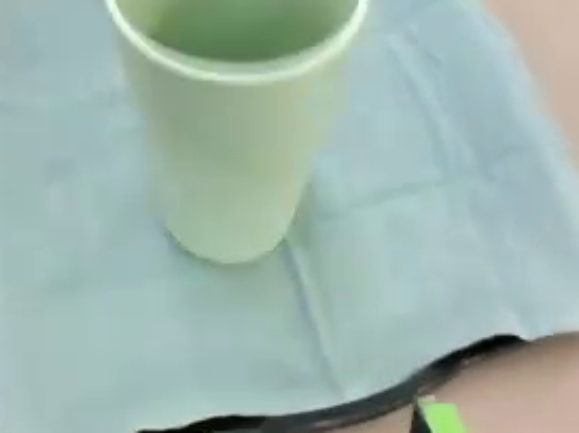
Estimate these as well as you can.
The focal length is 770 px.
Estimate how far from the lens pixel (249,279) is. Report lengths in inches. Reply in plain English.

In this image, the depth of pixel (249,279) is roughly 15 inches.

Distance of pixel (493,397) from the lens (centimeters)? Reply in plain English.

The camera is separated from pixel (493,397) by 36 centimeters.

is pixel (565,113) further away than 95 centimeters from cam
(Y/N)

N

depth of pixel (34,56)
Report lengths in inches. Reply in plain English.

Pixel (34,56) is at a depth of 16 inches.

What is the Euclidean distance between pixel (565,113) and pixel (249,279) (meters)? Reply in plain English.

The distance separating pixel (565,113) and pixel (249,279) is roughly 0.22 meters.

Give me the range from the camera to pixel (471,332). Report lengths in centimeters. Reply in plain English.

The distance between the lens and pixel (471,332) is 36 centimeters.

